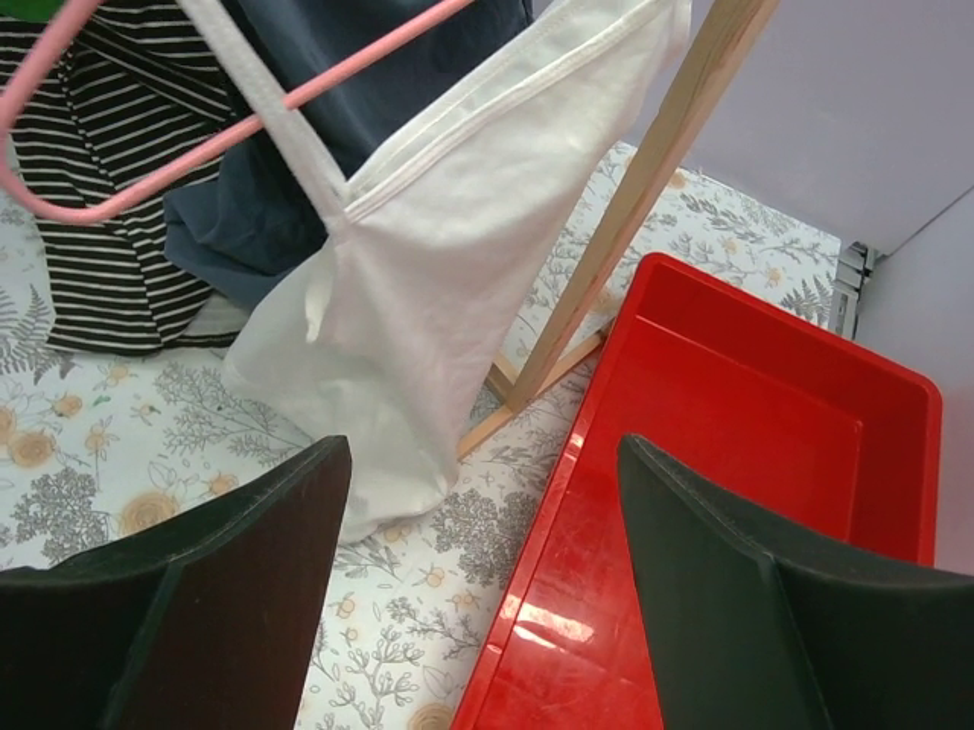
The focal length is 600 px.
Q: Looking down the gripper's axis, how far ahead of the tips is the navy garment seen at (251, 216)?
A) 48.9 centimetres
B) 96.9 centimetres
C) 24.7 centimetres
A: C
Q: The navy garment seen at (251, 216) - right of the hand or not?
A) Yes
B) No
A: B
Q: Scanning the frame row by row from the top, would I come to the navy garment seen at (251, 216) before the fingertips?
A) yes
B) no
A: A
